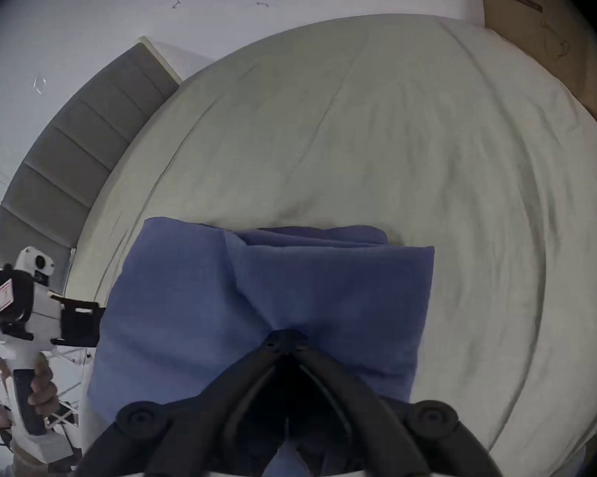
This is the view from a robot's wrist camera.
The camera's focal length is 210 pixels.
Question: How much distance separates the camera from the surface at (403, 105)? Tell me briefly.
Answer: Close to 18.3 centimeters.

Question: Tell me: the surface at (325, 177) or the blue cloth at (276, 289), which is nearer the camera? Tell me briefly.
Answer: The blue cloth at (276, 289) sits closer.

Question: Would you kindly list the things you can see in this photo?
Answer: I can see a folded blue cloth, a bed with a pale green sheet, a grey padded headboard, a brown cardboard-like object, a black gripper, and a person's hand holding a white and black device.

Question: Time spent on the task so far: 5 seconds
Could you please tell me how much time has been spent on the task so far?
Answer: 5 seconds.

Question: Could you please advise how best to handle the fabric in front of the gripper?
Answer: Pinch an edge gently and lift slowly.

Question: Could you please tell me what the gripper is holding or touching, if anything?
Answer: It seems to be touching the blue cloth.

